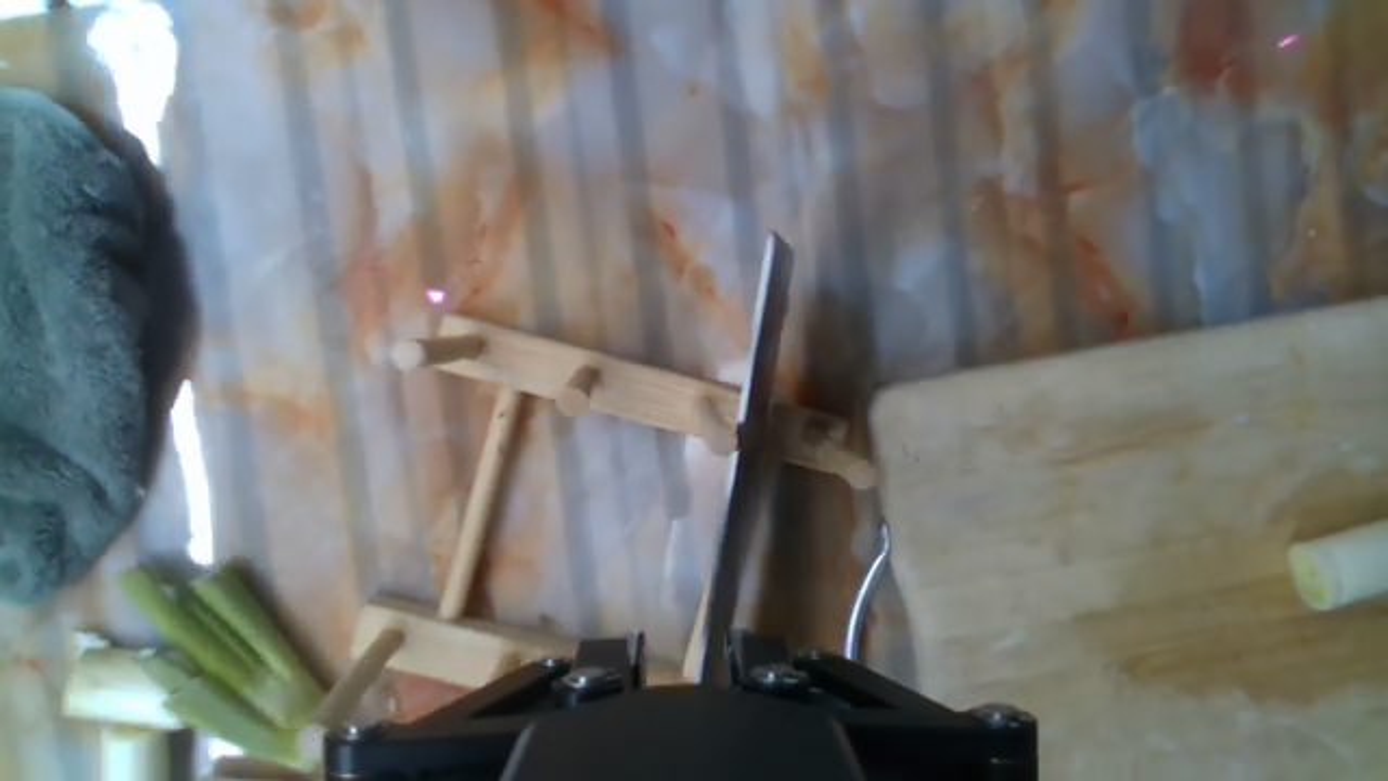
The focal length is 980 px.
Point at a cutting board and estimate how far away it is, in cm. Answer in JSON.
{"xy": [1128, 500], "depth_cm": 37.1}
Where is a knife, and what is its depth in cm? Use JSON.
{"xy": [744, 454], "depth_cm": 29.8}
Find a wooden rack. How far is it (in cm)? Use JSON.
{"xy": [625, 391], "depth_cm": 36.1}
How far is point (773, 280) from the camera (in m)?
0.29
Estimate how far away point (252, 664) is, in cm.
35.8
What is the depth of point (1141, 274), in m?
0.38
